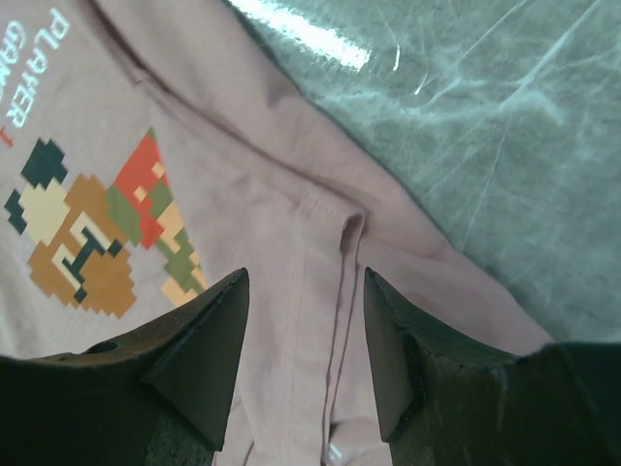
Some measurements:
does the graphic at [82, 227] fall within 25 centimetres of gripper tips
Yes.

